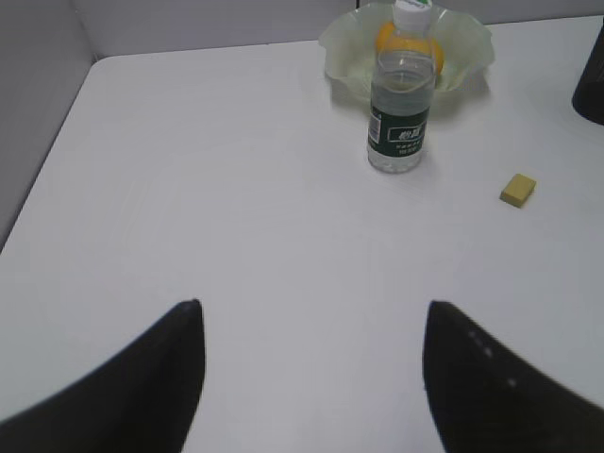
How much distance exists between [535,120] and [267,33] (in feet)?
1.261

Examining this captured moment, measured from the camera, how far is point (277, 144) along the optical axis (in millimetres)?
539

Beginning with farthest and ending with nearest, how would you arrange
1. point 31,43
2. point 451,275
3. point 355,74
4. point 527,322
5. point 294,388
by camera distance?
point 355,74 > point 31,43 > point 451,275 > point 527,322 > point 294,388

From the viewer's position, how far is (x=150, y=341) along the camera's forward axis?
0.311 ft

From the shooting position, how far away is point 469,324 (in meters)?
0.103

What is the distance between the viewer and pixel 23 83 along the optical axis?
1.675 ft

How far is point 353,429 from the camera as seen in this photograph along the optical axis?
0.327 m

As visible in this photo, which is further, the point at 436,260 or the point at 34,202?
the point at 34,202

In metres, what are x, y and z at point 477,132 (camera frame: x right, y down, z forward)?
(0.199, -0.088, 0.531)

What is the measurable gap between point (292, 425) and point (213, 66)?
500 mm

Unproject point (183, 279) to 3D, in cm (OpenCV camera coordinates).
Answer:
(-10.7, 6.3, 42.1)

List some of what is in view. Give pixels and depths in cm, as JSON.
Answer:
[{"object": "bottle", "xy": [401, 95], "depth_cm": 42.6}]

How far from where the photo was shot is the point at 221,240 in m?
0.449

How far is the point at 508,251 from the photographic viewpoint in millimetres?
420

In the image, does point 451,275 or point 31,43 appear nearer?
point 451,275

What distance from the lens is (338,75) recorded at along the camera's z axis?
566 millimetres

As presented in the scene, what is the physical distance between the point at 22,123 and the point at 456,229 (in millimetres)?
466

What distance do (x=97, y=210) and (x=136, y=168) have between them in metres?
0.068
